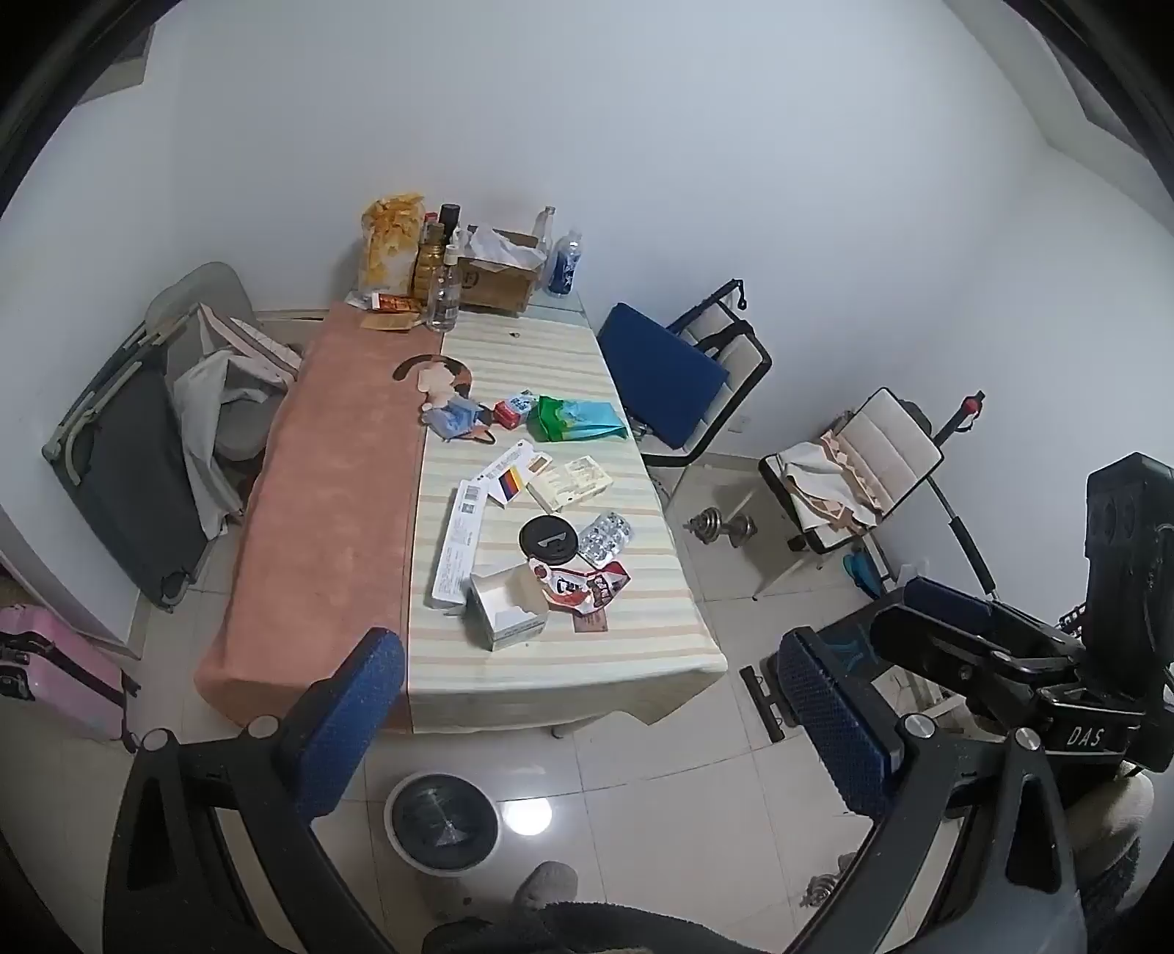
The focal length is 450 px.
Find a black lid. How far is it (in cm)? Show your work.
Location: (549, 539)
Edge pixels: (519, 540), (577, 540)
Size in pixels = 577 - 519 = 58 px
Real size: about 9.2 cm
Distance = focal length * real size / size in pixels = 450 * 9.2 / 58 = 71.4 cm
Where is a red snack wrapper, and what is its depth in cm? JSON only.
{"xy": [582, 585], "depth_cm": 66.3}
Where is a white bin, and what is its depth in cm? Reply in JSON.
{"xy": [442, 821], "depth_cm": 80.4}
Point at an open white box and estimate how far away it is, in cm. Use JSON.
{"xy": [505, 610], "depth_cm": 56.1}
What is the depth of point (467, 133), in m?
0.86
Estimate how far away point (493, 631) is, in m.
0.55
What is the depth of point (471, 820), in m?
0.82
